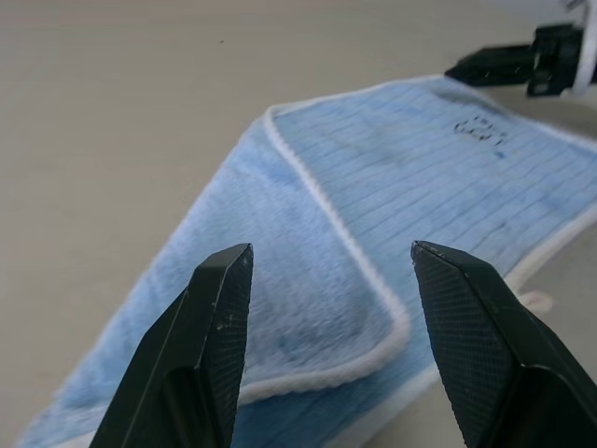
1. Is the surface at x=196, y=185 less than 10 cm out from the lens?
No
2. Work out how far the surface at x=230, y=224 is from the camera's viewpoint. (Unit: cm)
About 20.3 cm
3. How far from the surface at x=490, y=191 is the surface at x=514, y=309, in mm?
About 204 mm
